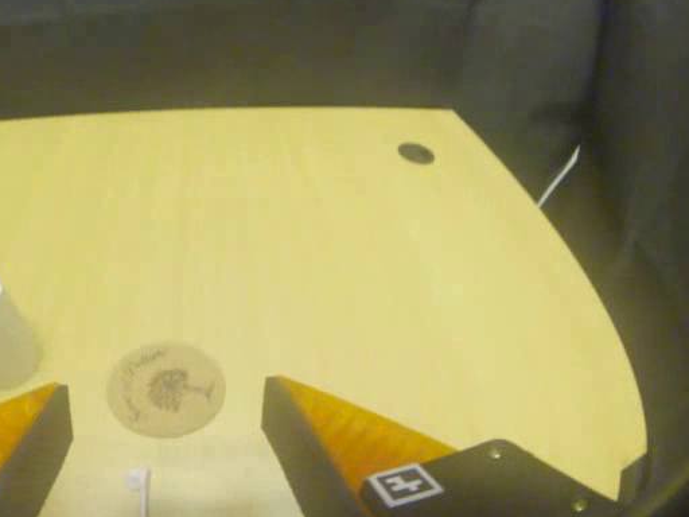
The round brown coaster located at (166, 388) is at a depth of 293 millimeters.
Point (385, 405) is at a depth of 330 millimeters.
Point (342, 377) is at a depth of 342 millimeters.
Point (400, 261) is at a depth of 451 millimeters.
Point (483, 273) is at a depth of 457 millimeters.
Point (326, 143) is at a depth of 603 millimeters.
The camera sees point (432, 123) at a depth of 708 millimeters.
